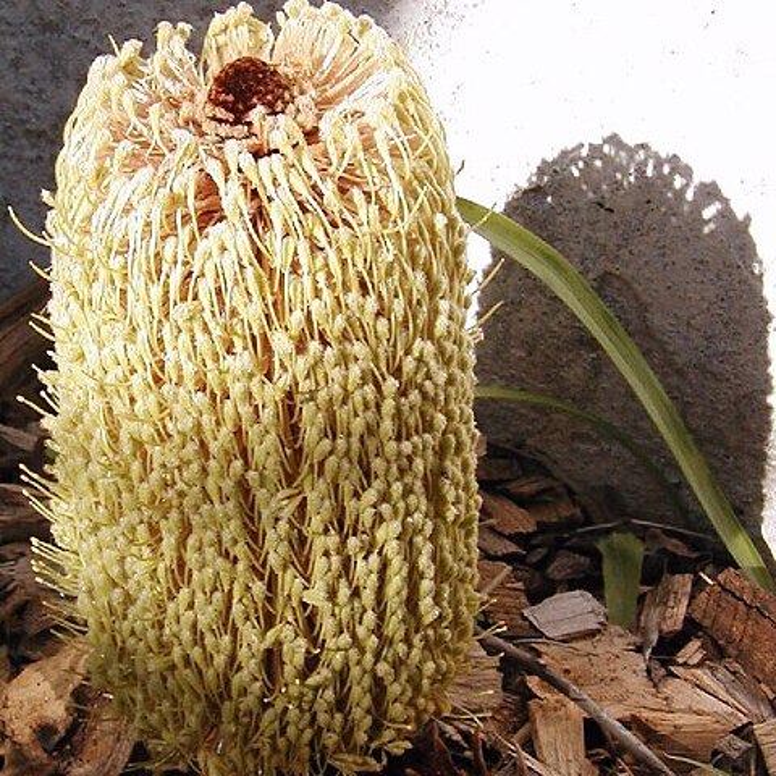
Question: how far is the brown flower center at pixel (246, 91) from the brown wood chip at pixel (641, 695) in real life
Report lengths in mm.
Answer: 159 millimeters

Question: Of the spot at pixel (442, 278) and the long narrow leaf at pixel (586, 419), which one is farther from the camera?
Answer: The long narrow leaf at pixel (586, 419)

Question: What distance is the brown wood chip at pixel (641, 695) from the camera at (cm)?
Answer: 46 centimeters

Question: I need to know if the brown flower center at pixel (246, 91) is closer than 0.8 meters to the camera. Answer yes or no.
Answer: Yes

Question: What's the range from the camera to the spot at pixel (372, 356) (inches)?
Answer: 15 inches

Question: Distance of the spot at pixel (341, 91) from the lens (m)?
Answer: 0.39 meters

